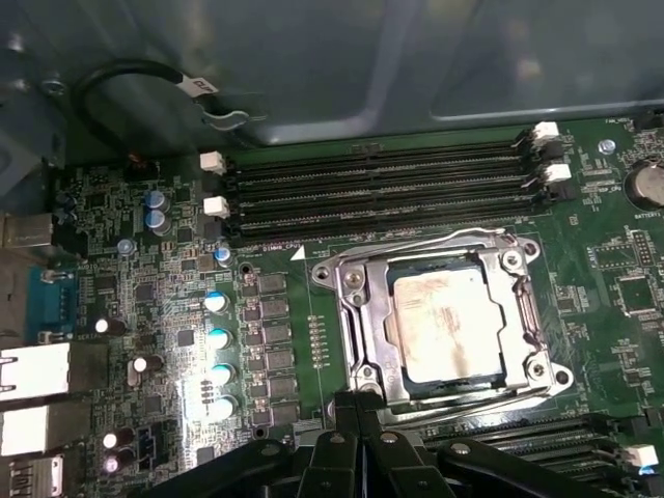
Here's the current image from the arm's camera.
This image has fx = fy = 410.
pixel (x=291, y=254) further than 3.6 inches from cam
Yes
the thin locking lever seen at (x=446, y=239) further than 10 inches from cam
No
pixel (x=489, y=89) further than 2.8 inches from cam
Yes
pixel (x=56, y=419) further than 9 inches from cam
No
pixel (x=90, y=64) further than 11 inches from cam
No
pixel (x=349, y=317) further than 4 inches from cam
Yes
Depth of pixel (x=317, y=300) from the viewer? Answer in a sentence.
Measured from the camera, pixel (x=317, y=300) is 6.9 inches away.
